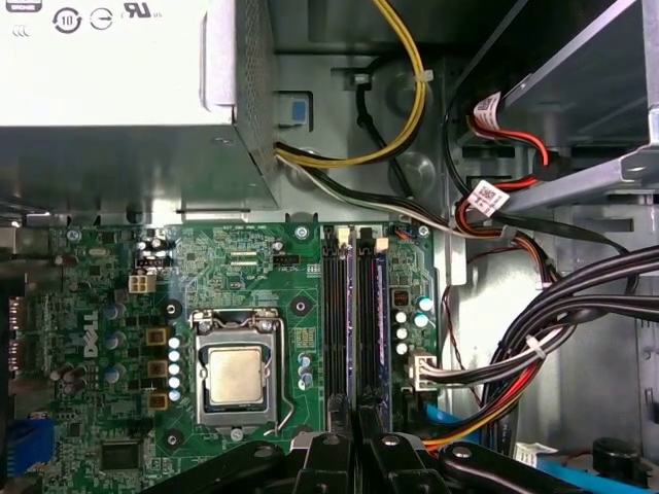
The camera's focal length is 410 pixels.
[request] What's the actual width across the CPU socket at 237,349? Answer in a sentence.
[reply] A gripper closing on the CPU socket at 237,349 needs an opening of about 1.8 inches.
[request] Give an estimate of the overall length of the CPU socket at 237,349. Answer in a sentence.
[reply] The maximum extent of the CPU socket at 237,349 is roughly 2.6 inches.
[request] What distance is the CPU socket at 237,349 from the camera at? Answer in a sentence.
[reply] The distance from the camera to the CPU socket at 237,349 is 9.2 inches.
